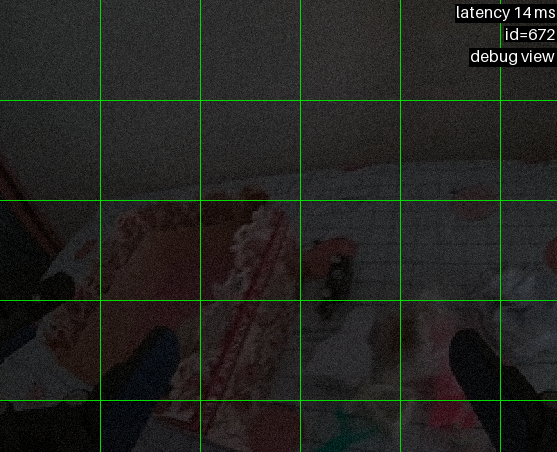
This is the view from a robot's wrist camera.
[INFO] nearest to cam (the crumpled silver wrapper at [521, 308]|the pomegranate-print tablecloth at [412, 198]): the crumpled silver wrapper
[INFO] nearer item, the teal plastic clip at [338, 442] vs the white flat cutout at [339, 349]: the teal plastic clip
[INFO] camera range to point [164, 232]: 43.5 cm
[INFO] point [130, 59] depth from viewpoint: 59.0 cm
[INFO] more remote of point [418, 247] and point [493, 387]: point [418, 247]
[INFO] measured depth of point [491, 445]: 16.8 cm
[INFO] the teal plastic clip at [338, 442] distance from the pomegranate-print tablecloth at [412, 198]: 32.3 cm
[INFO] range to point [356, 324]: 28.9 cm
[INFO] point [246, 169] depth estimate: 68.1 cm
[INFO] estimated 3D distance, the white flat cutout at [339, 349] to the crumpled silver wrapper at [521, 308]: 16.3 cm
